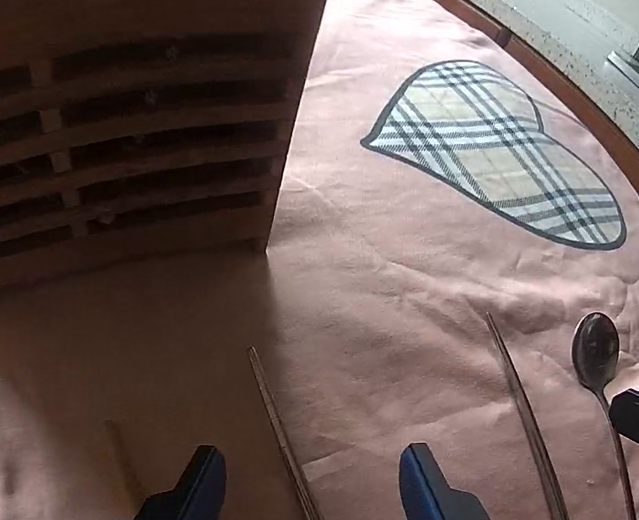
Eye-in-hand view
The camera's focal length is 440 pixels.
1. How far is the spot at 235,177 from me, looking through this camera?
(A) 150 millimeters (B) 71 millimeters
(A) 150 millimeters
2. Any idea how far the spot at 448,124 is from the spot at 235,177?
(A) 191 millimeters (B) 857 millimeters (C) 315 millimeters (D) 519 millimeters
(A) 191 millimeters
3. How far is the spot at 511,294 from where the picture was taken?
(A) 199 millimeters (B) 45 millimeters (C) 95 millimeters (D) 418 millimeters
(A) 199 millimeters
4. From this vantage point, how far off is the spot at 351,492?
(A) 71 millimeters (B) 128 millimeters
(B) 128 millimeters
